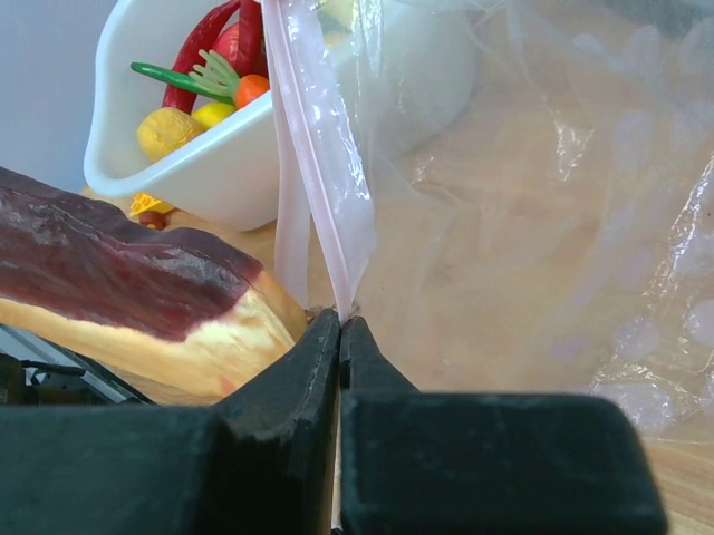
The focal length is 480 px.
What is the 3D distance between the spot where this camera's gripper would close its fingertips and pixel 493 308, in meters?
0.215

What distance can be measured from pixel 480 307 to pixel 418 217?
9.4cm

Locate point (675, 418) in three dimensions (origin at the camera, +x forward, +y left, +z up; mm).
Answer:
(266, -180, -85)

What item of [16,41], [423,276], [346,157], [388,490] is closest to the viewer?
[388,490]

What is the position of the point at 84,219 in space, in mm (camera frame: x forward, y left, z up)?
(177, 101, 18)

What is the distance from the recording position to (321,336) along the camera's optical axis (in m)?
0.120

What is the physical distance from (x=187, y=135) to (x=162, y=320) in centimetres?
31.5

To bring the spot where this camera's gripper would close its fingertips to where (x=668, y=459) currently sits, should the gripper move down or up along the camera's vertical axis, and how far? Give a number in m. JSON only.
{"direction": "down", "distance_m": 0.089}

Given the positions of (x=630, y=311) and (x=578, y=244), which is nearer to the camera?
(x=630, y=311)

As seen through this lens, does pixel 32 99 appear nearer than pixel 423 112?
No

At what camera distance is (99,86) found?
0.463 meters

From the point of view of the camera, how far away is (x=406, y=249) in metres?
0.391

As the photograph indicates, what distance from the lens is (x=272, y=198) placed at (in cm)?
42.3

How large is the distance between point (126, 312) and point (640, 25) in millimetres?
397

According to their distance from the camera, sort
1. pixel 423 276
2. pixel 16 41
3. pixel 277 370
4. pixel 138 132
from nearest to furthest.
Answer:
pixel 277 370
pixel 423 276
pixel 138 132
pixel 16 41

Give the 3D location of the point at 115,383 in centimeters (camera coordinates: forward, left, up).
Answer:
(51.9, 26.2, -12.6)

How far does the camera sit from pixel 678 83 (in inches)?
12.79

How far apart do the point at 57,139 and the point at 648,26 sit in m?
0.747

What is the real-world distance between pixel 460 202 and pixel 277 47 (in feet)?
0.860

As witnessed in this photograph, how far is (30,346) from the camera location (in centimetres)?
61.5

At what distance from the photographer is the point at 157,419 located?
0.034m

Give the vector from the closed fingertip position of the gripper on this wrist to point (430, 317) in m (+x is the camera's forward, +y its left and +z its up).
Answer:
(0.211, -0.060, -0.020)

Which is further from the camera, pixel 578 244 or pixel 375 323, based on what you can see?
pixel 375 323

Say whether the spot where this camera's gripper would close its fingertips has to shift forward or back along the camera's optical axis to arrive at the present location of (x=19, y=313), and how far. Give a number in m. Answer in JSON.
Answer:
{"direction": "forward", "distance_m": 0.036}

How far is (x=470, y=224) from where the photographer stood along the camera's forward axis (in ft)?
1.214

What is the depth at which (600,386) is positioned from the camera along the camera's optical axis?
0.290m

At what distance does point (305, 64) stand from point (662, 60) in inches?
12.45
